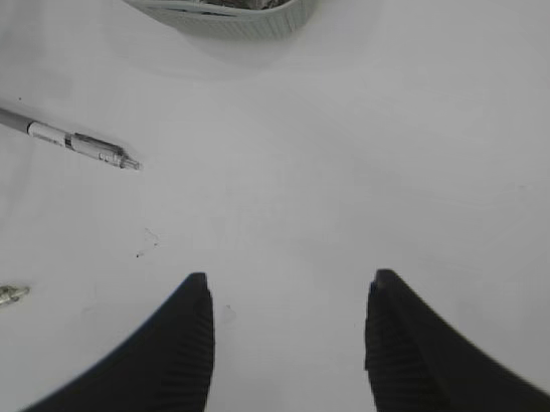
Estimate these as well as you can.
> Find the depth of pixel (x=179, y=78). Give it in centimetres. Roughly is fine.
41
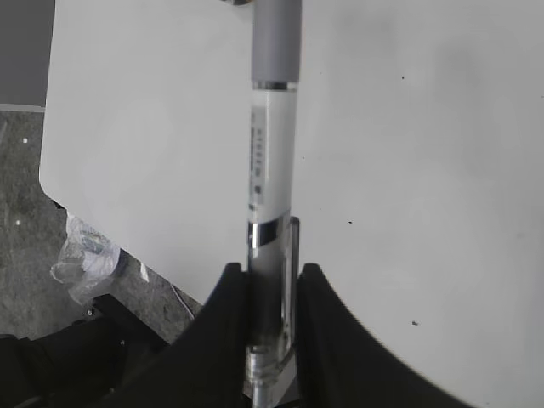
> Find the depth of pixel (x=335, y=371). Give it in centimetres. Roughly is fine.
7
